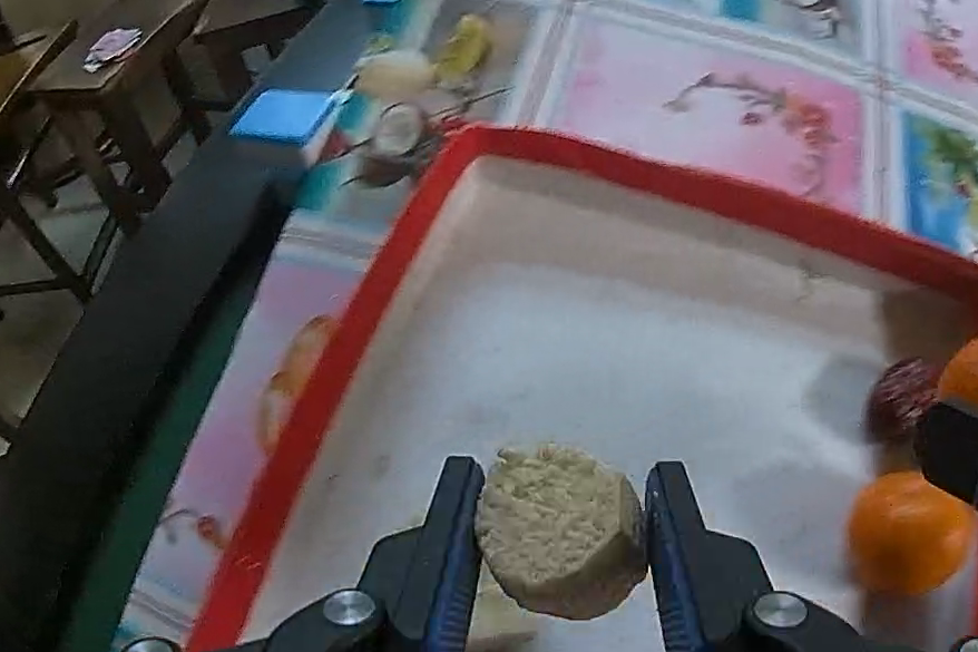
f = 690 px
<question>Before I pick it up, is the round beige chunk seen at column 557, row 525 wider than 4 centimeters?</question>
<answer>No</answer>
<question>From the camera's point of view, is the red-rimmed white tray seen at column 563, row 289 or the round beige chunk seen at column 557, row 525 farther away?</question>
<answer>The red-rimmed white tray</answer>
